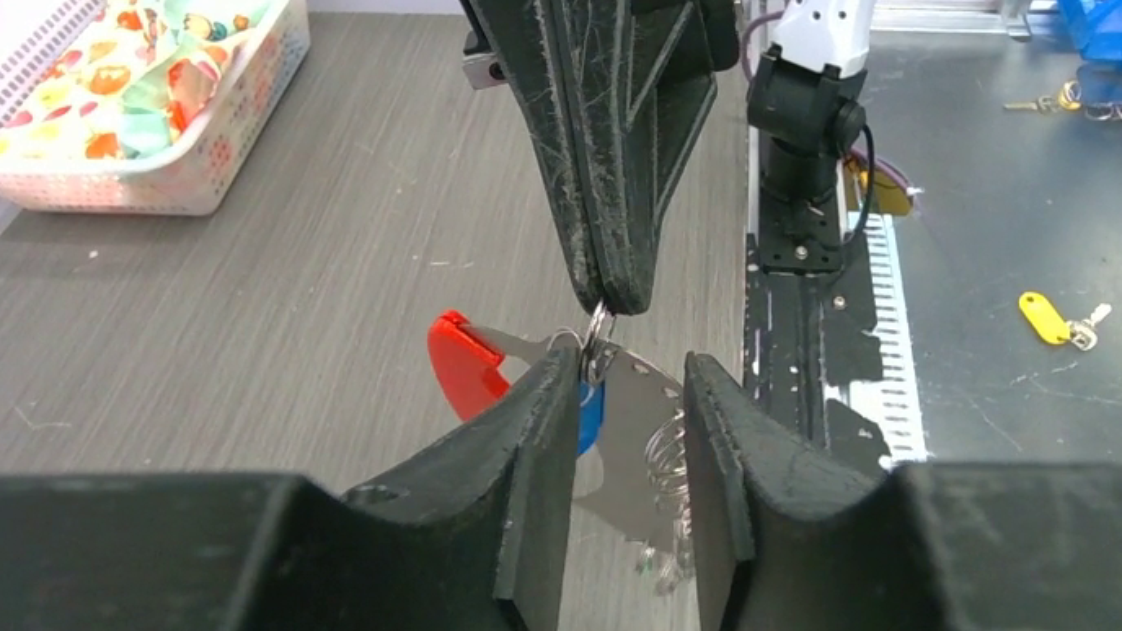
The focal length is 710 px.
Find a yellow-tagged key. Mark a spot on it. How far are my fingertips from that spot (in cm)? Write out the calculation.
Where the fingertips would meet: at (627, 360), depth ≈ 14.9 cm
Yellow-tagged key: at (1054, 331), depth ≈ 54.2 cm
Forward = object depth - fingertip depth = 54.2 - 14.9 = 39.3 cm
Right of the fingertips ≈ 32.4 cm
Down from the fingertips ≈ 2.6 cm
Straight-line distance = √(forward² + right² + down²) = √(39.3² + 32.4² + 2.6²) = 51.0 cm
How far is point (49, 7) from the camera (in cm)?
72.0
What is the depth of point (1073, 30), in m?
0.746
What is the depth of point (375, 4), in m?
0.877
